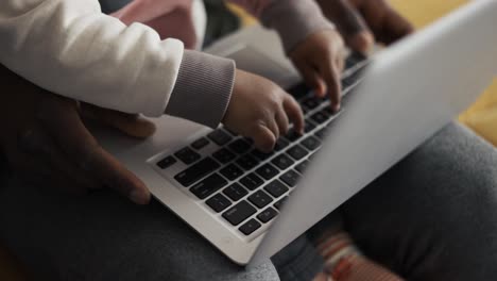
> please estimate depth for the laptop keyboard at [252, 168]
~81.9 cm
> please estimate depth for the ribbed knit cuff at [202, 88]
~78.0 cm
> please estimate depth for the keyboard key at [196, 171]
~80.6 cm
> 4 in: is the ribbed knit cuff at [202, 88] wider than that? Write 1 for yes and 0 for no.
0
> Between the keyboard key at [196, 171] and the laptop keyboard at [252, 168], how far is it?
~5.1 cm
